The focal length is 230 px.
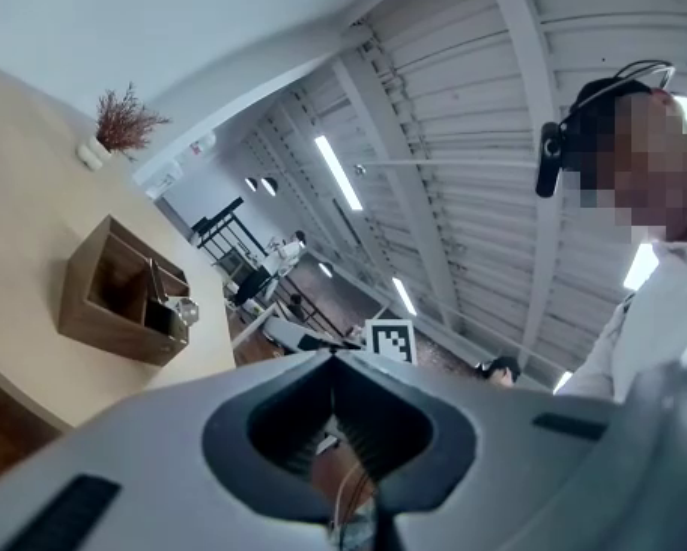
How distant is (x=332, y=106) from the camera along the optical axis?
2510 millimetres

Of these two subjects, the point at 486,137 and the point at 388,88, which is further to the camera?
the point at 388,88

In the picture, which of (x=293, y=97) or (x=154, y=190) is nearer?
(x=154, y=190)

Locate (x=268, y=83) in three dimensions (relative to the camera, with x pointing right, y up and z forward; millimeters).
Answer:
(-534, 1342, 1214)

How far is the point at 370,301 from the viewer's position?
4628mm

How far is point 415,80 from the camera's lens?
153.0 centimetres

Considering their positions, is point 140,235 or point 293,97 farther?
point 293,97

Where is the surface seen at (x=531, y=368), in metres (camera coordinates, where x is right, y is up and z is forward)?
(3.114, -1.645, 3.149)

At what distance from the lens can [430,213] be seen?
278.3 cm

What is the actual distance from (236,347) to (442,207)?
292.4 centimetres

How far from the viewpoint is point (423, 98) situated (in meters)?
1.641

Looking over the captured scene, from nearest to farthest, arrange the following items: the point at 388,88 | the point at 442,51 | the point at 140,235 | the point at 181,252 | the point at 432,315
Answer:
1. the point at 140,235
2. the point at 181,252
3. the point at 442,51
4. the point at 388,88
5. the point at 432,315

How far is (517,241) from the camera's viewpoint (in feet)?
6.847

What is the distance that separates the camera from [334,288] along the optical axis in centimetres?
467.9

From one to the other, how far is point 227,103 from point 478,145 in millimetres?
2039

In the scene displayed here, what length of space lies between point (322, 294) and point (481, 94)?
13.391 feet

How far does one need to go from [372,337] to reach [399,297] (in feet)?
14.236

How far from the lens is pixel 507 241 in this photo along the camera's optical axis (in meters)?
2.204

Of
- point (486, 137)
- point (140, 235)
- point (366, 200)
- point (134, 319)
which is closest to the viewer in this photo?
point (134, 319)

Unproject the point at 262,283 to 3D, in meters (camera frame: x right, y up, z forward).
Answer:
(-1.136, -0.133, 3.098)

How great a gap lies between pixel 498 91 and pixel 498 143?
1.470 ft

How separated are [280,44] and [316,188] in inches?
123.83

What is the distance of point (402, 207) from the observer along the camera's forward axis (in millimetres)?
2658
